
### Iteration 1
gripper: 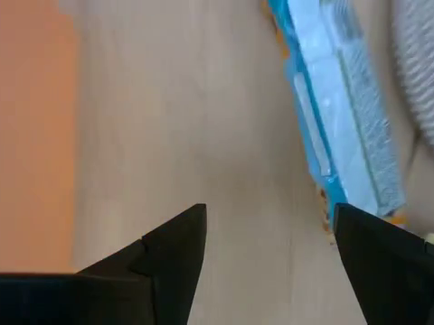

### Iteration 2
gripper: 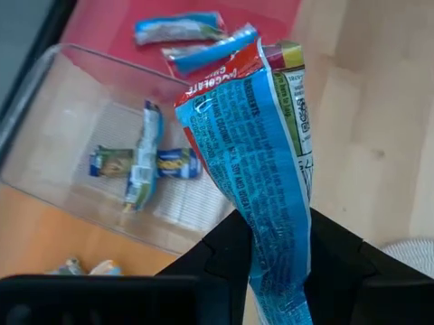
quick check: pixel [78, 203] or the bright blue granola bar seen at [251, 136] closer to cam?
The bright blue granola bar seen at [251, 136] is closer.
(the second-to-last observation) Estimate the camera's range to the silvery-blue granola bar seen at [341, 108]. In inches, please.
Its depth is about 4.9 inches.
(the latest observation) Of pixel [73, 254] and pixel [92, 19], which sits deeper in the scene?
pixel [92, 19]
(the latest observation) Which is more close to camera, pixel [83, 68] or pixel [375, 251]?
pixel [375, 251]
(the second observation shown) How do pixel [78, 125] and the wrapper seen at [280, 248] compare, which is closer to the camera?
The wrapper seen at [280, 248] sits closer.
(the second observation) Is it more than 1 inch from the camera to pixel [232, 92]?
Yes
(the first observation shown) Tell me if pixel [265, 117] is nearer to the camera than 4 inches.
No
